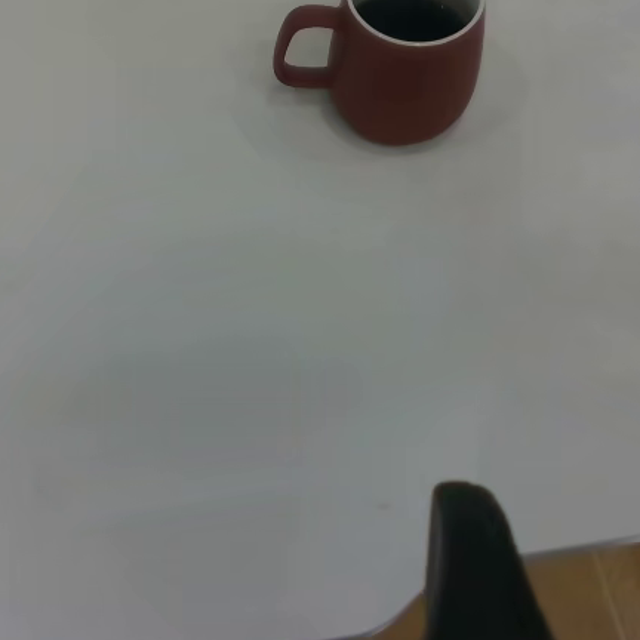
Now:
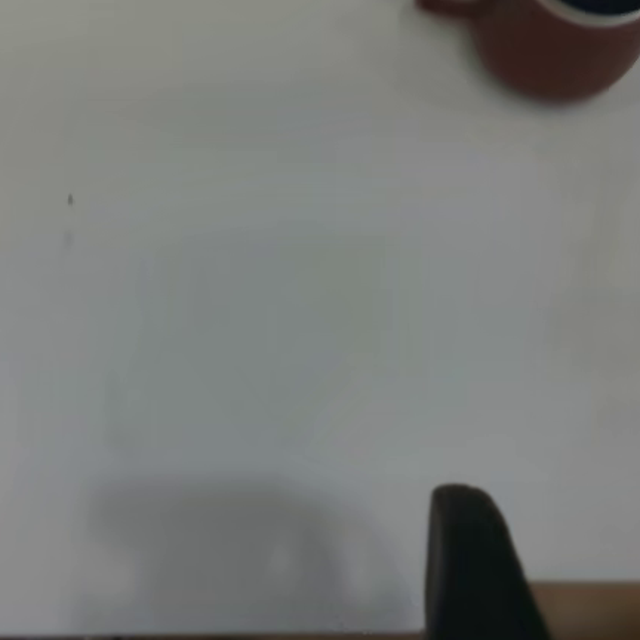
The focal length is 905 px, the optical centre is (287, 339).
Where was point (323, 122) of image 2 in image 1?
[212, 185]
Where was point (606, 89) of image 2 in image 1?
[453, 126]
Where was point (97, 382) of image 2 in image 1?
[22, 436]
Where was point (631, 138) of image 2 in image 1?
[484, 162]
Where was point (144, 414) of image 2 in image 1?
[72, 458]
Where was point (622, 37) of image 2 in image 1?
[449, 58]
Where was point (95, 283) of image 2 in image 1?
[13, 347]
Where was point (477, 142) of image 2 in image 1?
[352, 183]
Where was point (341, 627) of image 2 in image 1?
[296, 635]
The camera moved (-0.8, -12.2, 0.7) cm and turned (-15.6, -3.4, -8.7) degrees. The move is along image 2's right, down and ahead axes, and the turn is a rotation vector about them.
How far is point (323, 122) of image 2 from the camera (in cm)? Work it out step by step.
Match in image 1: (212, 185)
Lens distortion: small
Without the rotation = (212, 185) rotated by (15.6, 3.4, 8.7) degrees = (308, -93)
Parallax in y = -93 − 122 = -215 px
Pixels from centre = -93 − 339 = -432 px
Depth = (focal length × move down − pixels from centre × move ahead) / parallax = (905 × (-12.2) − (-432) × 0.7) / (-215) = (-11041 − (-302.4)) / (-215) = -10738.6 / (-215) = 49.9 cm
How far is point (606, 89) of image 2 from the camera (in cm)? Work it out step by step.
Match in image 1: (453, 126)
Lens distortion: small
Without the rotation = (453, 126) rotated by (15.6, 3.4, 8.7) degrees = (585, -127)
Parallax in y = -127 − 89 = -216 px
Pixels from centre = -127 − 339 = -466 px
Depth = (focal length × move down − pixels from centre × move ahead) / parallax = (905 × (-12.2) − (-466) × 0.7) / (-216) = (-11041 − (-326.2)) / (-216) = -10714.8 / (-216) = 49.6 cm
